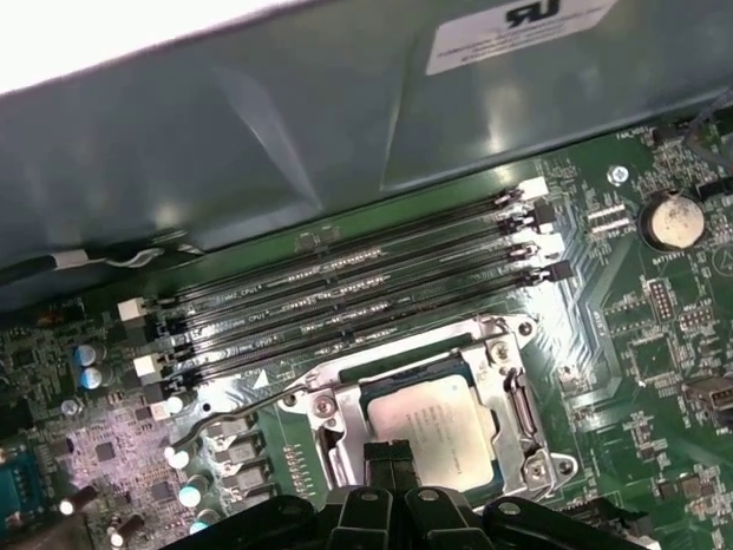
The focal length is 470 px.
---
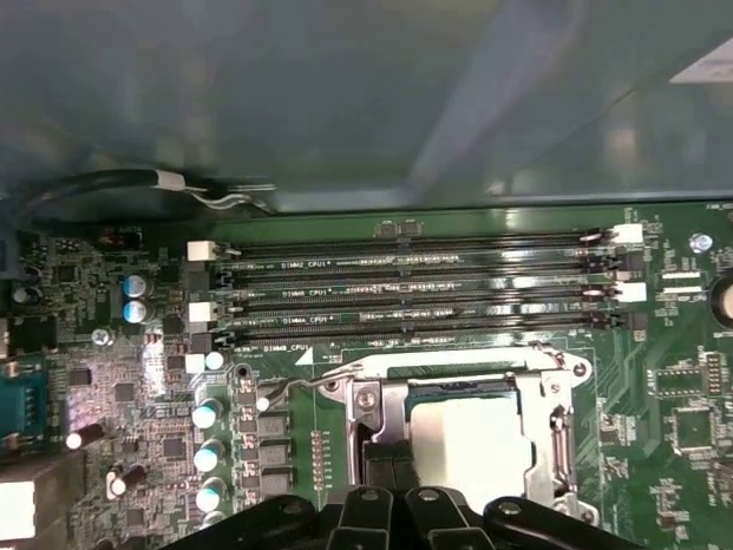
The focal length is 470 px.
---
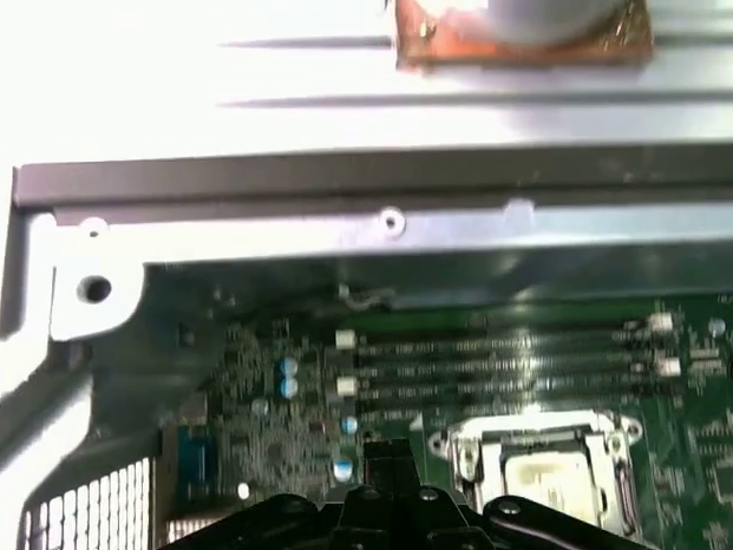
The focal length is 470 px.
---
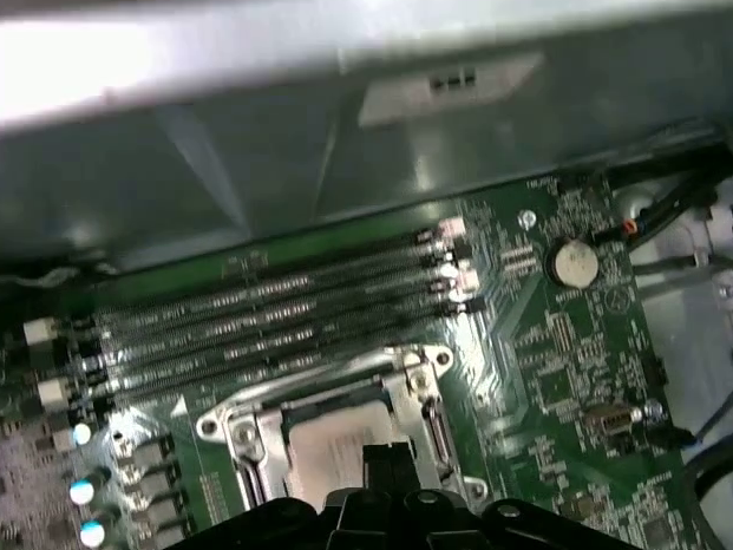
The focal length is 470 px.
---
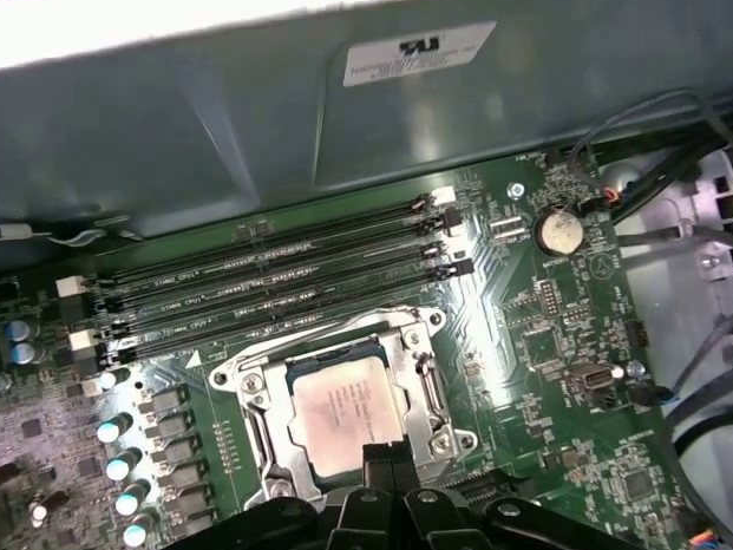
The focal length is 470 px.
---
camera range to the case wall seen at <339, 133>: 5.2 inches.
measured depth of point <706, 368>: 9.4 inches.
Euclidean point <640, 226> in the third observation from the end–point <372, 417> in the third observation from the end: 6.3 inches.
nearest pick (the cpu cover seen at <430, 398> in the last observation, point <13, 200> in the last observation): Point <13, 200> in the last observation.
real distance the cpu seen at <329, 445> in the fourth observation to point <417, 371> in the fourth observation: 1.7 inches.
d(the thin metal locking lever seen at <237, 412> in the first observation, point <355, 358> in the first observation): 1.9 inches.
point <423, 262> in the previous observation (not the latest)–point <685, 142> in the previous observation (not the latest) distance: 5.6 inches.
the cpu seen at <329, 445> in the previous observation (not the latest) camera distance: 6.8 inches.
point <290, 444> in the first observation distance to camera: 7.0 inches.
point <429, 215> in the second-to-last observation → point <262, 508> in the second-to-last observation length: 5.0 inches.
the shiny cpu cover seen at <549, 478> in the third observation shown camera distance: 8.2 inches.
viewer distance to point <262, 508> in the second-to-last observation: 4.0 inches.
